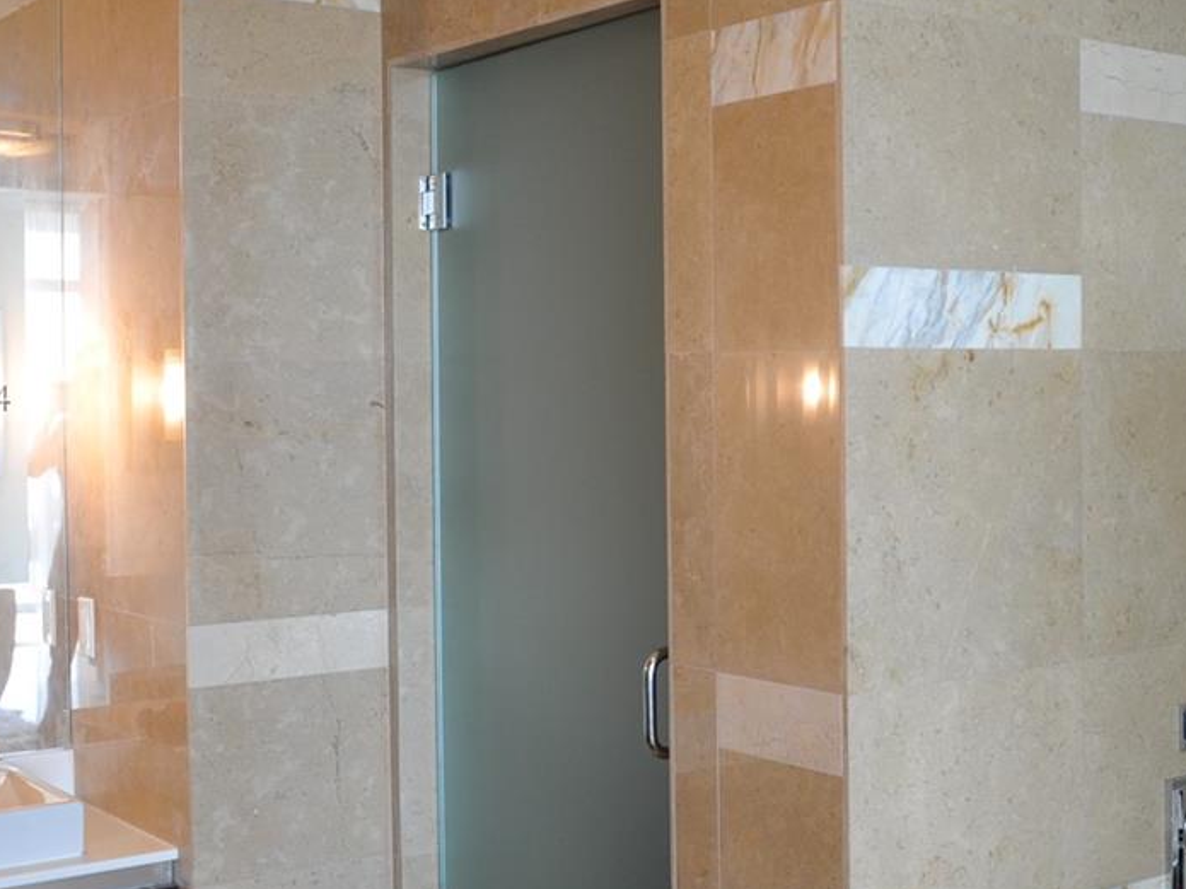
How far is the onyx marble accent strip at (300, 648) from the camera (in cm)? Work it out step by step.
Endpoints: (188, 658), (388, 638)
Actual size ≈ 35.9 cm
Apparent size = sqrt((388 - 188)^2 + (658 - 638)^2) = 201 px
Focal length ≈ 1820 px
Distance from the camera = focal length * actual size / apparent size = 1820 * 35.9 / 201 = 325.1 cm
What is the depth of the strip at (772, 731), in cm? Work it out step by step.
Endpoints: (715, 712), (845, 736)
Actual size ≈ 18.0 cm
Apparent size = sqrt((845 - 715)^2 + (736 - 712)^2) = 132 px
Distance from the camera = focal length * actual size / apparent size = 1820 * 18.0 / 132 = 248.2 cm
